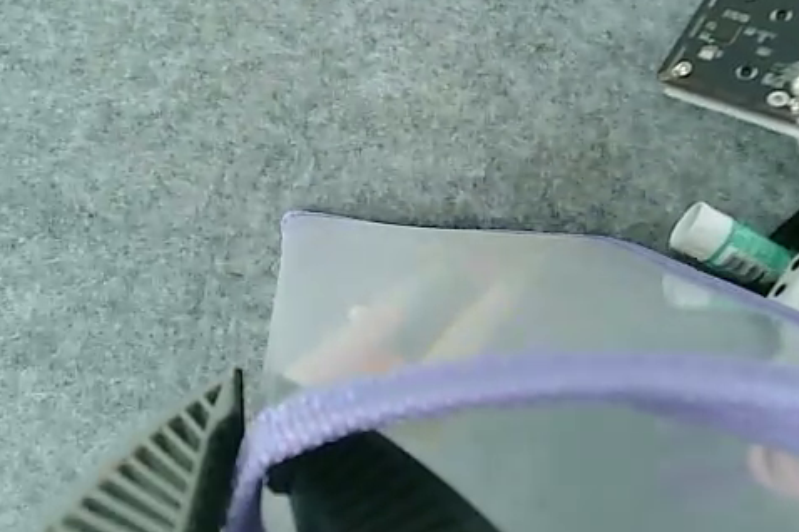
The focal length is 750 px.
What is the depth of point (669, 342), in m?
0.26
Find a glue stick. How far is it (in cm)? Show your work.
Pixel: (707, 236)
Edge pixels: (717, 270), (743, 225)
Size in the image = √((743 − 717)² + (270 − 225)²) = 52 px
Actual size ≈ 1.9 cm
Distance = focal length × actual size ÷ size in the image = 750 × 1.9 ÷ 52 = 27.4 cm
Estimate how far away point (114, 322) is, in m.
0.29
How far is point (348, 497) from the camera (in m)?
0.10
